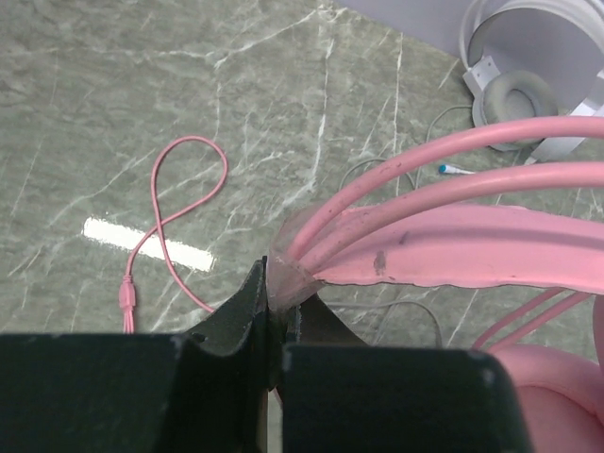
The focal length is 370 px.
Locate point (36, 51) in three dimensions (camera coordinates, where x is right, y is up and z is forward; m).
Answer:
(-0.285, 0.191, 0.394)

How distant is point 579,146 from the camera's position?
55.2cm

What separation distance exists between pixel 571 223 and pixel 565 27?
0.479 m

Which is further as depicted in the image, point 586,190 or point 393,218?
point 586,190

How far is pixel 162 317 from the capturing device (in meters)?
0.376

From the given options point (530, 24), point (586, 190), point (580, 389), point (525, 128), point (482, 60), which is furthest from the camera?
point (586, 190)

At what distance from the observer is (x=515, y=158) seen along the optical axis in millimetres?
522

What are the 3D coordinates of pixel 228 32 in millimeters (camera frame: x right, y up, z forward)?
(-88, 242, 451)

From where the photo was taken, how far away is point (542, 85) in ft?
1.562

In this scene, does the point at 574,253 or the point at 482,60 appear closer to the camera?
the point at 574,253

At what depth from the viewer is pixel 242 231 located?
0.411 metres

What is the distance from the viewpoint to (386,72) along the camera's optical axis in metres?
0.496

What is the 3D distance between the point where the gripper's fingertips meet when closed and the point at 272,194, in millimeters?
285

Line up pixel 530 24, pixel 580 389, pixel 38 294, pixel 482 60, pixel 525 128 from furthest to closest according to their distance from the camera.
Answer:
pixel 482 60, pixel 530 24, pixel 38 294, pixel 580 389, pixel 525 128

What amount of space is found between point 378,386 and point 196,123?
0.432 metres

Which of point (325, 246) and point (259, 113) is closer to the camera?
point (325, 246)

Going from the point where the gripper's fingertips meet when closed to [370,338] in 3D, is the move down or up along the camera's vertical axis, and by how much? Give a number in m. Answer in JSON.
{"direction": "down", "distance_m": 0.108}

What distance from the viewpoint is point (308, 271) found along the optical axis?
103 mm

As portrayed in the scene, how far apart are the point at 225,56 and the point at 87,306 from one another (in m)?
0.320

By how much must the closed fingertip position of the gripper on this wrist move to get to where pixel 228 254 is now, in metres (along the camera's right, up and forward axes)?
(-0.072, -0.010, 0.254)

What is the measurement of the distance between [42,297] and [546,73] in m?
0.667

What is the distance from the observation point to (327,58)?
478mm

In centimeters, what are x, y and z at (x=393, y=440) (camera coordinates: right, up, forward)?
(0.7, -1.6, 2.8)

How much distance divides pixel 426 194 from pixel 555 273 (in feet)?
0.120

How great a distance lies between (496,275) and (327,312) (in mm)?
44

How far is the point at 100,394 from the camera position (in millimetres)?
30

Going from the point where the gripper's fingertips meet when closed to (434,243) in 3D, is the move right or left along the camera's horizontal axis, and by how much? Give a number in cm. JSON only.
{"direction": "right", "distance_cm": 4.2}
